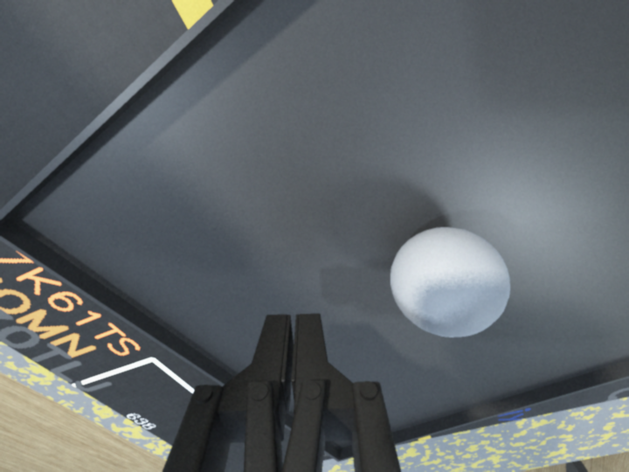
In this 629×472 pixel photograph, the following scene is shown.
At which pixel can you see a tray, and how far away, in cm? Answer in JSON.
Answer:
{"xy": [344, 171], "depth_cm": 10.4}

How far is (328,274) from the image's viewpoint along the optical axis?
130mm

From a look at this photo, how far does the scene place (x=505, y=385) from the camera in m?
0.182

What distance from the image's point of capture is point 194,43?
80 millimetres

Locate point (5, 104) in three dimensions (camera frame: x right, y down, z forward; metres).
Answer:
(-0.101, -0.043, 0.093)

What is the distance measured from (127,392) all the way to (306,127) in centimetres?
20.2

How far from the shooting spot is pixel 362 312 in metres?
0.144

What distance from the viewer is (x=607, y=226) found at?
0.119m

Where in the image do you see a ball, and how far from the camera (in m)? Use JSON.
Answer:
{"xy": [450, 281], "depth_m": 0.088}

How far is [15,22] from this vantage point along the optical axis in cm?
8.2

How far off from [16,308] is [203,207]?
4.73 inches

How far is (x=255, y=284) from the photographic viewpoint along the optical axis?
13.3 centimetres

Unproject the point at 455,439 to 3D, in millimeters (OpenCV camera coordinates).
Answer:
(114, 164, 231)

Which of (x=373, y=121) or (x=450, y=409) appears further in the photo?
(x=450, y=409)

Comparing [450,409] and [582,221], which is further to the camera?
[450,409]

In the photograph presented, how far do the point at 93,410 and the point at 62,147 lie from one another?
0.626 ft

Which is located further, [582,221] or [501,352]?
[501,352]

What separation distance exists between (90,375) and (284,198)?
0.563 feet

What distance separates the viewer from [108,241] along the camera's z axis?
0.389ft
